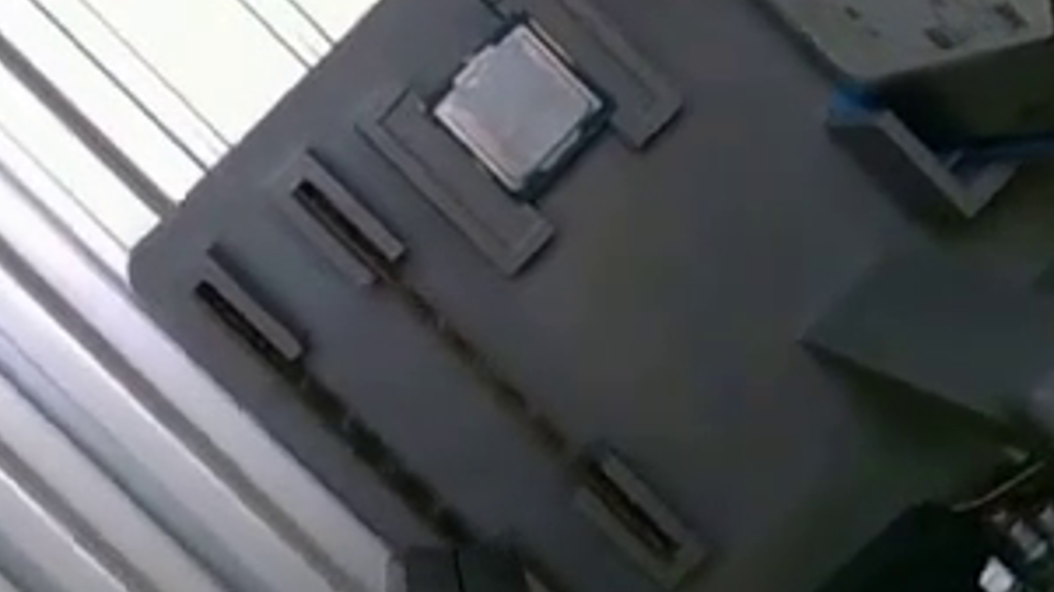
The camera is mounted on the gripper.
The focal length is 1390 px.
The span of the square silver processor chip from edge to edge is 3.5 centimeters.
